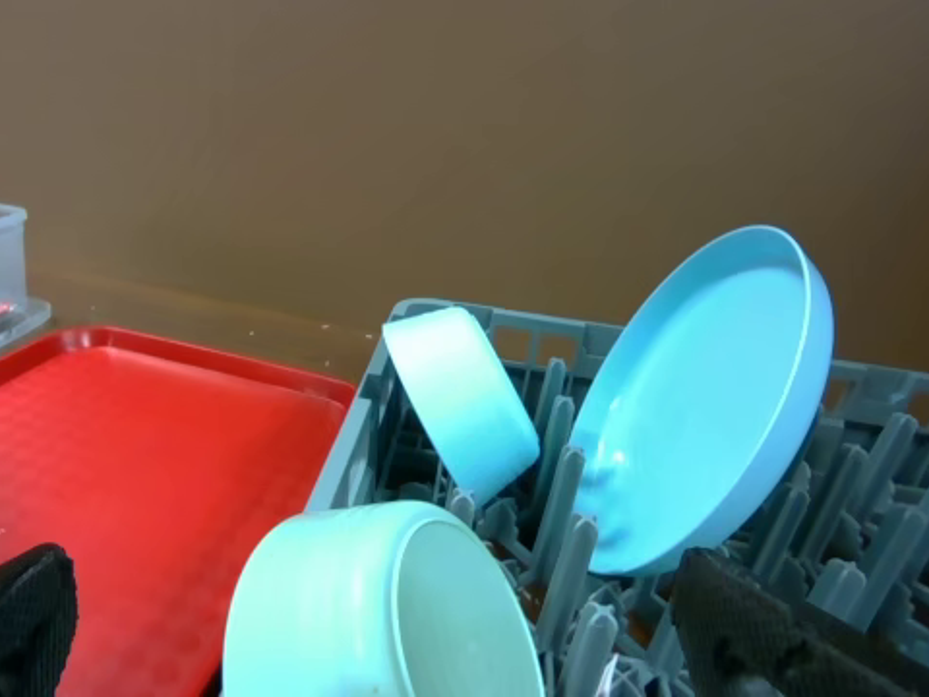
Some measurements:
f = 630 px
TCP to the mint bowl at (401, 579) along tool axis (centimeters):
6
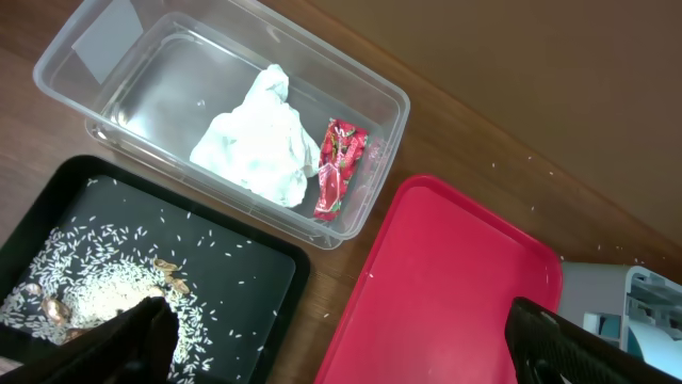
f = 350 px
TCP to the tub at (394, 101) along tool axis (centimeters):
33
